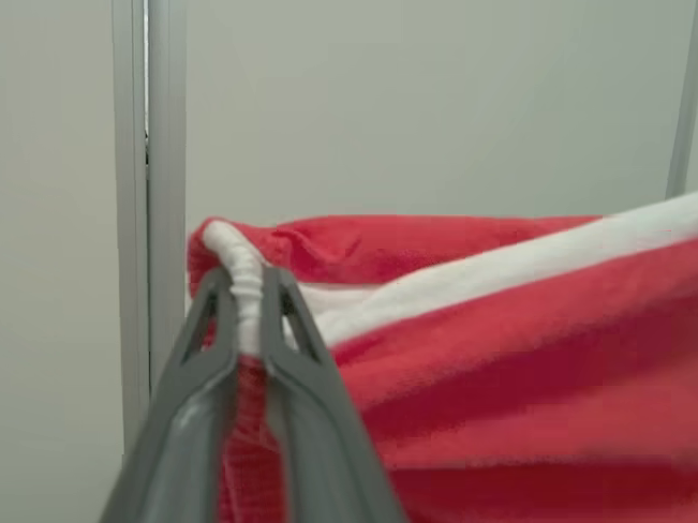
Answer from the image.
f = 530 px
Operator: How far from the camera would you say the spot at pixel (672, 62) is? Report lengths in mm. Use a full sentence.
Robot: From the viewpoint of this photo, the spot at pixel (672, 62) is 1030 mm away.
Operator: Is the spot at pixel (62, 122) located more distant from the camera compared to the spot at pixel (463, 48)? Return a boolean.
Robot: false
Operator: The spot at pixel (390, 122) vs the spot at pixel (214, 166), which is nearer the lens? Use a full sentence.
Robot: From the camera's viewpoint, the closer of the spot at pixel (390, 122) and the spot at pixel (214, 166) is the spot at pixel (214, 166).
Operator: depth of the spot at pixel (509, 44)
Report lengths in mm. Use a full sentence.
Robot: The z-distance from the camera to the spot at pixel (509, 44) is 787 mm.
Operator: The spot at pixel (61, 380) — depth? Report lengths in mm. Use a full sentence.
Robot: The spot at pixel (61, 380) lies at roughly 505 mm from the camera.
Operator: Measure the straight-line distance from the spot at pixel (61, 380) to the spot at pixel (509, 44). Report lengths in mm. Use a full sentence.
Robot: The distance from the spot at pixel (61, 380) to the spot at pixel (509, 44) is 734 mm.
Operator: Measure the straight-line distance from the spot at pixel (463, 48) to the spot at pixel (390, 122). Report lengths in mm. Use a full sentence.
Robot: The real-world distance between the spot at pixel (463, 48) and the spot at pixel (390, 122) is approximately 154 mm.
